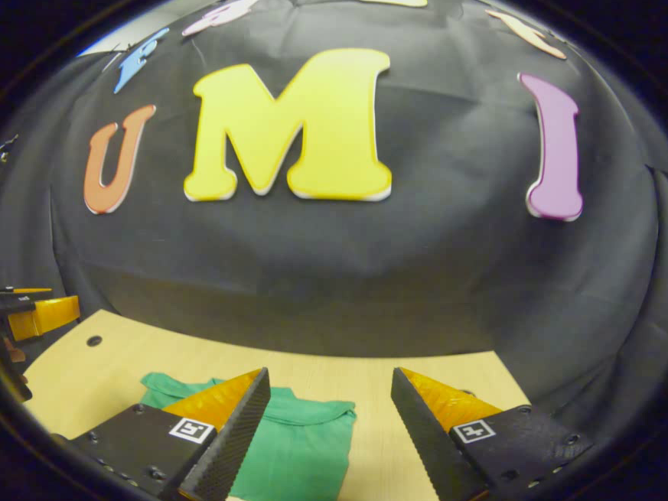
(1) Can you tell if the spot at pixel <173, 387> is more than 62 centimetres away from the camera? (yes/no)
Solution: no
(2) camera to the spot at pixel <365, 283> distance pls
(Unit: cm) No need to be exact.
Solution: The spot at pixel <365, 283> is at a depth of 37 centimetres.
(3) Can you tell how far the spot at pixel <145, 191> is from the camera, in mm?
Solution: The z-distance from the camera to the spot at pixel <145, 191> is 359 millimetres.
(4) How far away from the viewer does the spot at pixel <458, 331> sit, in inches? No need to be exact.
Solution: The camera sees the spot at pixel <458, 331> at a depth of 16 inches.
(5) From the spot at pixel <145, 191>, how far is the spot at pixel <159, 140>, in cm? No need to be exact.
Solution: From the spot at pixel <145, 191> to the spot at pixel <159, 140> it is 12 centimetres.
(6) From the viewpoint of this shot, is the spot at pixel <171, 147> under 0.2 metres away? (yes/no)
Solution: no
